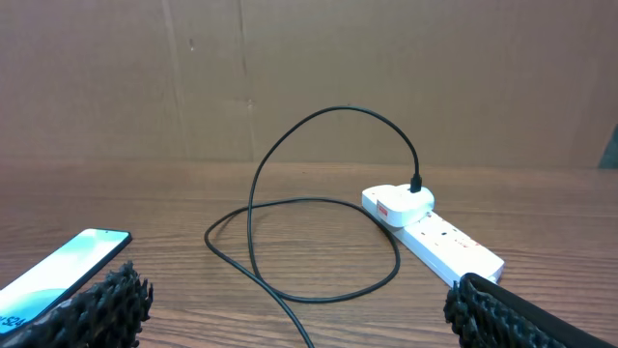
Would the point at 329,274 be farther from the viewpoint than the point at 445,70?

no

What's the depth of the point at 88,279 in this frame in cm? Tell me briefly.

Around 35.1 cm.

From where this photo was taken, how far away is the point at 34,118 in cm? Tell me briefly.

The point at 34,118 sits about 66.9 cm away.

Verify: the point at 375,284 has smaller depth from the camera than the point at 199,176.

yes

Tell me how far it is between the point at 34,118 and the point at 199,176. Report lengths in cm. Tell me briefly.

Straight line: 41.3 cm.

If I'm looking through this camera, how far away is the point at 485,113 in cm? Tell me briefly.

55.5 cm or so.

